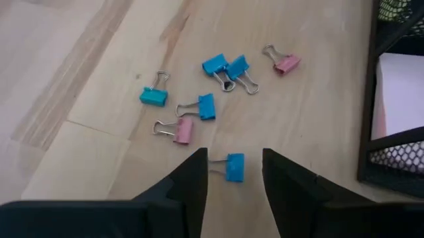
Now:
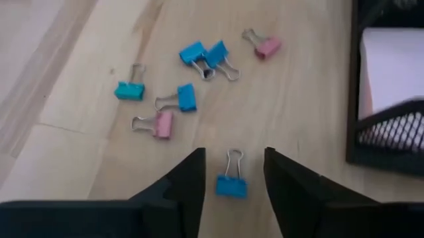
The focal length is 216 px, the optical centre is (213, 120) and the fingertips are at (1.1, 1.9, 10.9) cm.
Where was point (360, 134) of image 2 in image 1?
[372, 155]
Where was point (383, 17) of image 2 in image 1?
[401, 44]
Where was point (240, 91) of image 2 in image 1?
[257, 104]
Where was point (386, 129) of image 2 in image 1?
[399, 153]
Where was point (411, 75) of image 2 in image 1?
out of view
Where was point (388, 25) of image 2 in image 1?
[405, 52]
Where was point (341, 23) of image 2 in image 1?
[358, 46]
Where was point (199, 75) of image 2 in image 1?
[220, 86]
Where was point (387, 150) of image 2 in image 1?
[398, 172]
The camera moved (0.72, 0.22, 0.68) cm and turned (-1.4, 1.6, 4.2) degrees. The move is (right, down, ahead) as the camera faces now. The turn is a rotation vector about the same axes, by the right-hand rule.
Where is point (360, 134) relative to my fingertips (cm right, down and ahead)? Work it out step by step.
Same point in image 1: (372, 155)
Lens distortion: small
Without the rotation = (372, 155) rotated by (1.4, -1.6, -4.2) degrees = (364, 138)
Shift in x = 364 - 360 = 4 px, too small to triangulate
Depth by eye ≈ 11.1 cm
Right of the camera = (x - centre x) * depth / focal length = (360 - 213) * 11.1 / 216 = 7.6 cm
Down from the camera = (y - centre y) * depth / focal length = (134 - 120) * 11.1 / 216 = 0.7 cm
From the fingertips = (right, down, depth) - fingertips = (7.6, 0.7, 11.1) - (1.1, 1.9, 10.9) = (6.5, -1.2, 0.2) cm
Would closing now pinch that exact spot? no
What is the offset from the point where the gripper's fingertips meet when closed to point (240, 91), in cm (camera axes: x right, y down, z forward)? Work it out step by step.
Same point in image 1: (257, 104)
Lens distortion: small
Without the rotation = (257, 104) rotated by (1.4, -1.6, -4.2) degrees = (249, 96)
Shift in x = 249 - 240 = 9 px, too small to triangulate
Depth by eye ≈ 12.9 cm
Right of the camera = (x - centre x) * depth / focal length = (240 - 213) * 12.9 / 216 = 1.6 cm
Down from the camera = (y - centre y) * depth / focal length = (91 - 120) * 12.9 / 216 = -1.7 cm
From the fingertips = (right, down, depth) - fingertips = (1.6, -1.7, 12.9) - (1.1, 1.9, 10.9) = (0.5, -3.6, 2.0) cm
Would closing now pinch that exact spot? no
